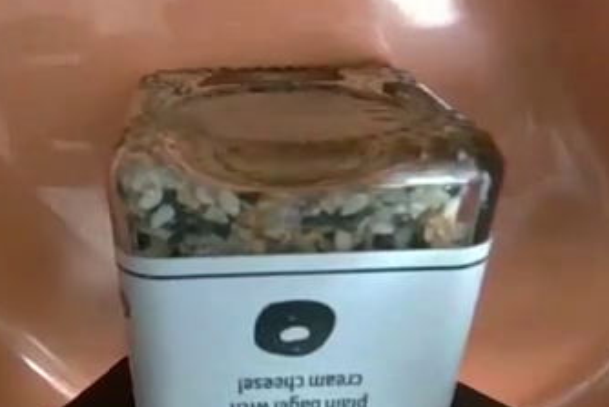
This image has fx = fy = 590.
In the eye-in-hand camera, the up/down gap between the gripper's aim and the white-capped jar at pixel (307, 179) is 1.7 inches up.
